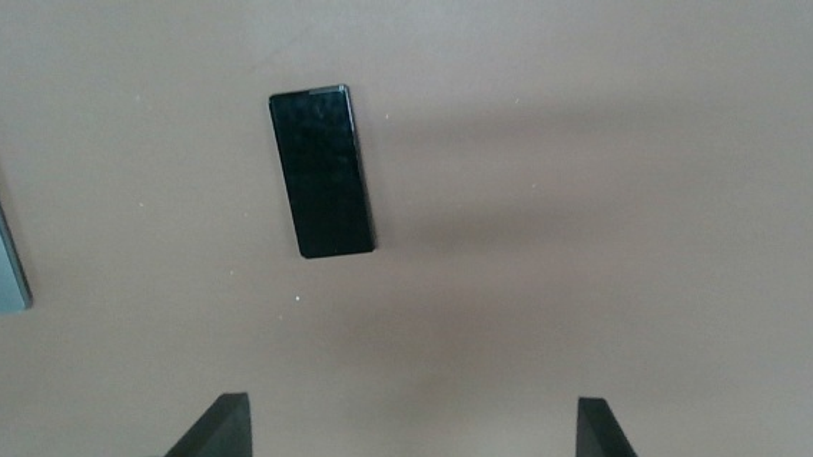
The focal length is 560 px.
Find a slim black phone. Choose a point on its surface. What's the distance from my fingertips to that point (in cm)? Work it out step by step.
Where the fingertips would meet: at (419, 410), depth ≈ 16.4 cm
Slim black phone: at (314, 119), depth ≈ 49.1 cm
Forward = object depth - fingertip depth = 49.1 - 16.4 = 32.7 cm
Right of the fingertips ≈ -11.5 cm
Down from the fingertips ≈ -13.9 cm
Total distance = sqrt(forward^2 + right^2 + down^2) = sqrt(32.7^2 + (-11.5)^2 + (-13.9)^2) = 37.3 cm
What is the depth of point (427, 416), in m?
0.596
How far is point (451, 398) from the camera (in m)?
0.589
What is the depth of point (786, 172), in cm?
51.4
